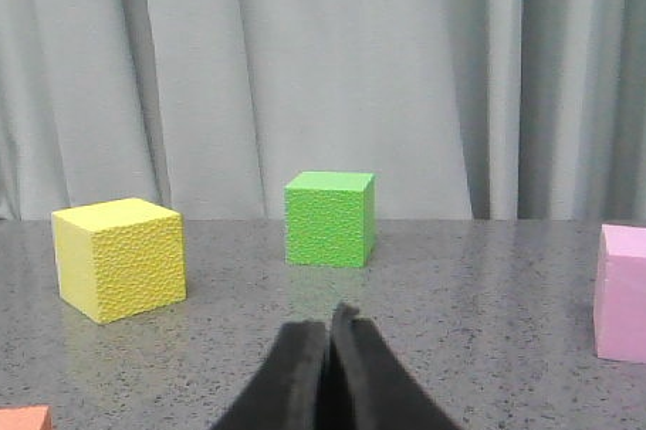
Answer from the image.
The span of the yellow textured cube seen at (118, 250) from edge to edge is 8.5 centimeters.
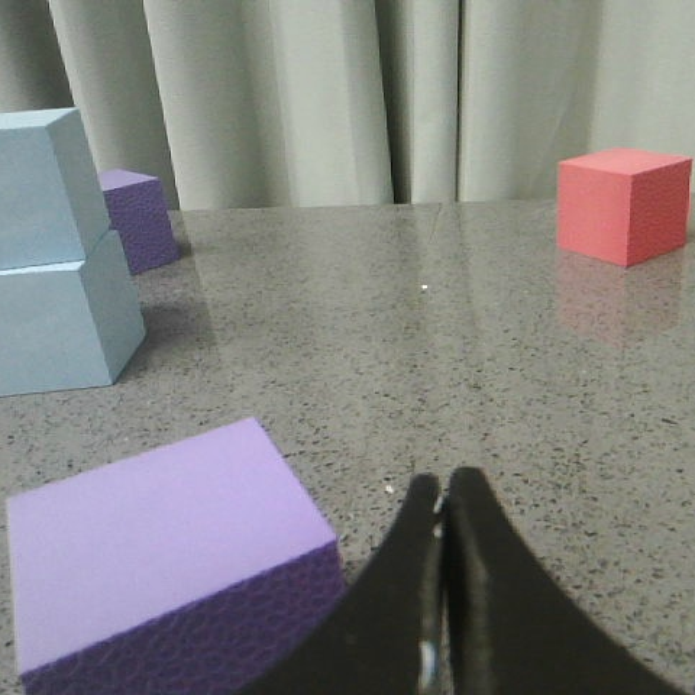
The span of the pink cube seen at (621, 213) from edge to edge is 8.4 centimeters.
